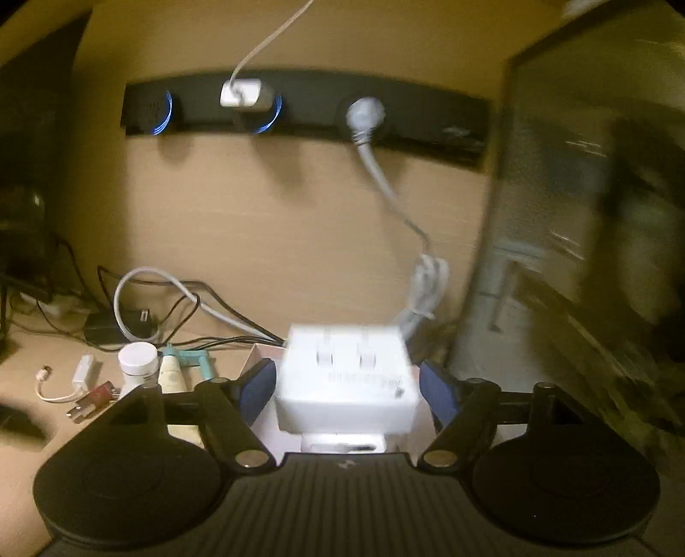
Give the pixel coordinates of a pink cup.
There isn't a pink cup in this view.

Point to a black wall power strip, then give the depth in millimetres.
column 308, row 107, 311 mm

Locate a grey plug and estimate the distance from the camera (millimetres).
column 363, row 116, 271 mm

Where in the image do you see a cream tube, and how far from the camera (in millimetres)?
column 171, row 377, 328 mm

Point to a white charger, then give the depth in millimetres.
column 245, row 92, 252 mm

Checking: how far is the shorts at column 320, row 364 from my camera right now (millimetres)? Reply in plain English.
I can't see the shorts here.

